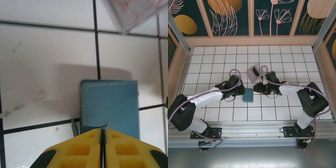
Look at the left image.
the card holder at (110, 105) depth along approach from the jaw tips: 1.8 inches
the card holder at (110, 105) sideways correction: Right: 0.3 inches
